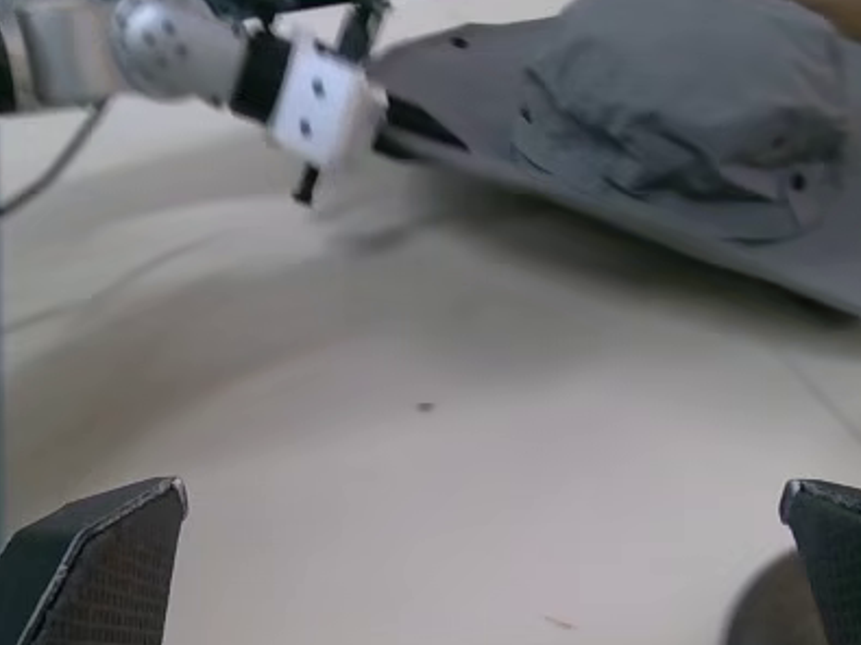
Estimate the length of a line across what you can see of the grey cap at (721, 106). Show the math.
Actual span ~ 17.1 cm
Endpoints: (544, 49), (844, 146)
Span in the image = sqrt((844 - 544)**2 + (146 - 49)**2) = 315 px
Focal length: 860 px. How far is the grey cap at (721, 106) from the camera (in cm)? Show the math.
Distance = focal length * actual span / span in the image = 860 * 17.1 / 315 = 46.7 cm
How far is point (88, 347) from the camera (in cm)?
44.1
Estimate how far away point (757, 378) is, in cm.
41.7
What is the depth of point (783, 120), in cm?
43.0
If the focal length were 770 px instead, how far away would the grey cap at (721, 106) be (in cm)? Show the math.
Distance = focal length * actual span / span in the image = 770 * 17.1 / 315 = 41.8 cm
